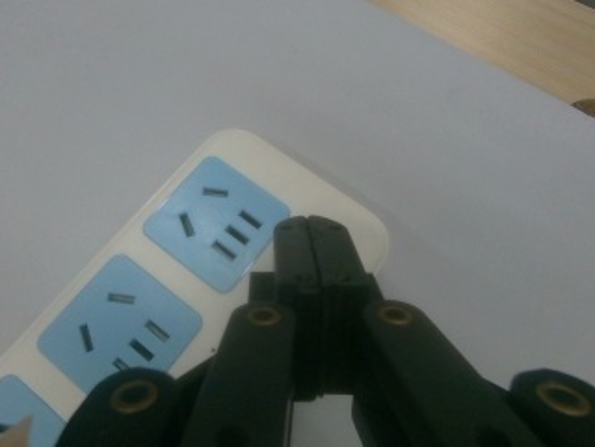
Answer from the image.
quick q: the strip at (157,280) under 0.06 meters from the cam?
no
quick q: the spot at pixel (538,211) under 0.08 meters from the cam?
no
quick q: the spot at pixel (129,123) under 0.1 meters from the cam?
no
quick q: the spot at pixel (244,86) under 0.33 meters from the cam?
yes
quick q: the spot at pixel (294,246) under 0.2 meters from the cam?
yes
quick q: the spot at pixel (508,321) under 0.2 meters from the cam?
yes
